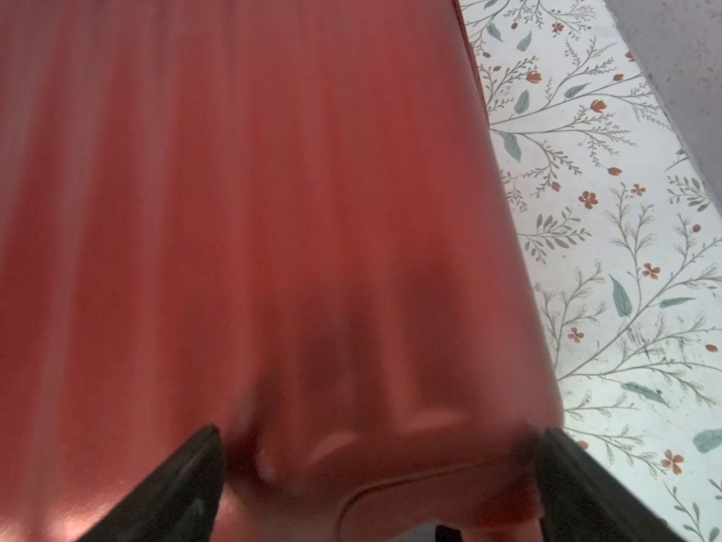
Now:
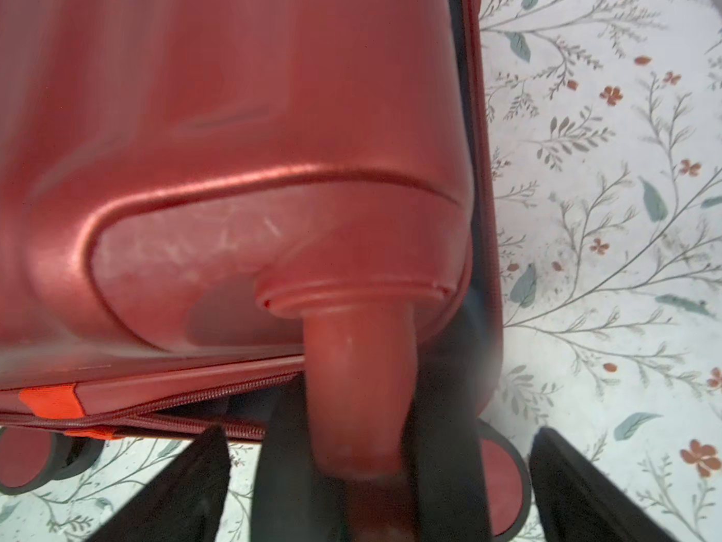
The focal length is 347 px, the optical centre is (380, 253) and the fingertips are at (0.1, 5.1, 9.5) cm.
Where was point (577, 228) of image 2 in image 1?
[558, 317]
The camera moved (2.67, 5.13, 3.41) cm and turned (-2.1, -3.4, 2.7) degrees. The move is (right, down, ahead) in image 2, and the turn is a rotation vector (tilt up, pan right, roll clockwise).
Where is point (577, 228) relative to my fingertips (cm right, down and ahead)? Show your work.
Same point in image 1: (558, 317)
Lens distortion: small, but non-square pixels can throw off triangulation
Depth by eye ≈ 26.5 cm
Right of the camera ≈ 15.1 cm
Down from the camera ≈ -1.7 cm
From the fingertips = (right, down, depth) − fingertips = (15.1, -1.7, 26.5) − (0.1, 5.1, 9.5) = (15.0, -6.8, 17.0) cm
Is that point where the fingertips would close? no
